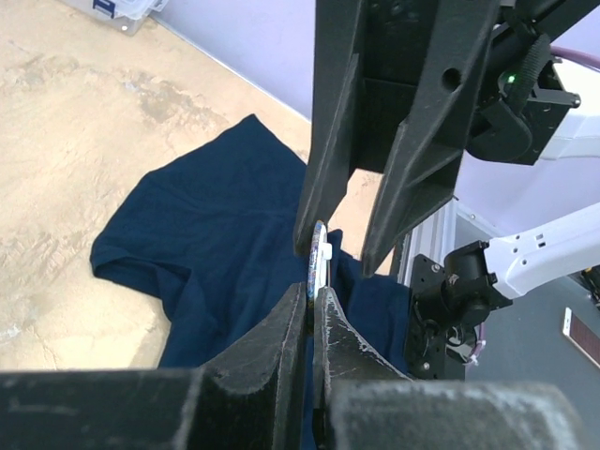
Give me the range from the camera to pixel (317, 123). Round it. 16cm.
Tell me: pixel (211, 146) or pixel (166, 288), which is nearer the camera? Pixel (166, 288).
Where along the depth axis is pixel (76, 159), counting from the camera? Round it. 48cm.
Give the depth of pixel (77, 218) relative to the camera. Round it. 44cm.
